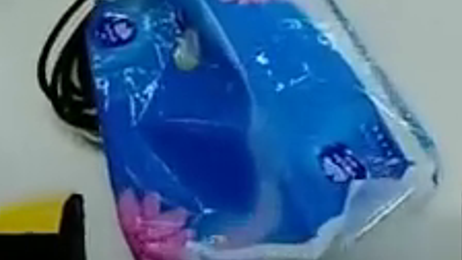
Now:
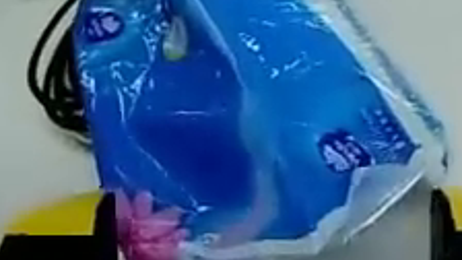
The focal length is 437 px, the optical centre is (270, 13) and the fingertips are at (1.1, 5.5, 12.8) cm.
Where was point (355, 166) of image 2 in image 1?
[352, 178]
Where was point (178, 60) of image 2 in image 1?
[190, 70]
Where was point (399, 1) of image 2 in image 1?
[399, 20]
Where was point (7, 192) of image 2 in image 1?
[9, 184]
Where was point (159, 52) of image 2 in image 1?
[171, 60]
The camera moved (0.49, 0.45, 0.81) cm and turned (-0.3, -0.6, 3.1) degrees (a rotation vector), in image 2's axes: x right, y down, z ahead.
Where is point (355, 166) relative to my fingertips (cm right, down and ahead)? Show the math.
Same point in image 1: (352, 178)
Lens distortion: too large to triangulate
Estimated depth ≈ 10.2 cm
Right of the camera ≈ 2.1 cm
Down from the camera ≈ 3.8 cm
Offset = (right, down, depth) - fingertips = (2.1, 3.8, 10.2) - (1.1, 5.5, 12.8) = (1.0, -1.7, -2.6) cm
Between the fingers? maybe
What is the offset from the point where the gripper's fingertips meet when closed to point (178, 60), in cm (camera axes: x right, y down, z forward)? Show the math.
Same point in image 1: (190, 70)
Lens distortion: small
Without the rotation = (190, 70) rotated by (0.3, 0.6, -3.1) degrees = (198, 72)
Parallax in x = 198 - 178 = 20 px
Pixels from centre = 198 - 270 = -72 px
Depth = (focal length × move right - pixels from centre × move ahead) / parallax = (437 × 0.49 - (-72) × 0.81) / 20 = (214.13 - (-58.32)) / 20 = 272.45 / 20 = 13.6 cm
Right of the camera = (x - centre x) × depth / focal length = (178 - 270) × 13.6 / 437 = -2.9 cm
Down from the camera = (y - centre y) × depth / focal length = (60 - 13) × 13.6 / 437 = 1.5 cm
Offset = (right, down, depth) - fingertips = (-2.9, 1.5, 13.6) - (1.1, 5.5, 12.8) = (-4.0, -4.0, 0.8) cm
Between the fingers? no
